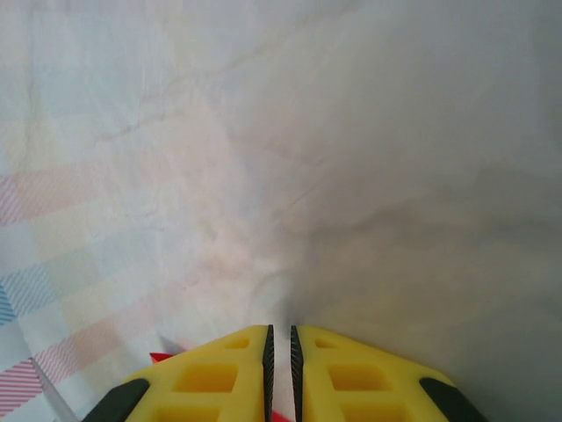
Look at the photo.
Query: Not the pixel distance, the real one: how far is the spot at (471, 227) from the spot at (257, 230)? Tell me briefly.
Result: Straight-line distance, the spot at (471, 227) to the spot at (257, 230): 5.1cm.
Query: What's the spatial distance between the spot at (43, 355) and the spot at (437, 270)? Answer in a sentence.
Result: Measured in 3D, the distance from the spot at (43, 355) to the spot at (437, 270) is 60.9cm.
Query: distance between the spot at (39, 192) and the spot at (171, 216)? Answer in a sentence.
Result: The distance of the spot at (39, 192) from the spot at (171, 216) is about 15.8cm.
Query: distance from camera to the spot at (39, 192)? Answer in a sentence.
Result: In this image, the depth of the spot at (39, 192) is roughly 22.3cm.
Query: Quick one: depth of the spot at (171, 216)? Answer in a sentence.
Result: The spot at (171, 216) lies at roughly 11.9cm from the camera.
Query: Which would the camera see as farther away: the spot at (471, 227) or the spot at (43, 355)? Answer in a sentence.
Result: Checking the spot at (471, 227) against the spot at (43, 355), the farther from the camera turns out to be the spot at (43, 355).
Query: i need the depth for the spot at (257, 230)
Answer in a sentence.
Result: Seen from the camera, the spot at (257, 230) lies at a depth of 9.1cm.
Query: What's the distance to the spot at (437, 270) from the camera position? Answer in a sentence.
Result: The z-distance from the camera to the spot at (437, 270) is 6.2cm.
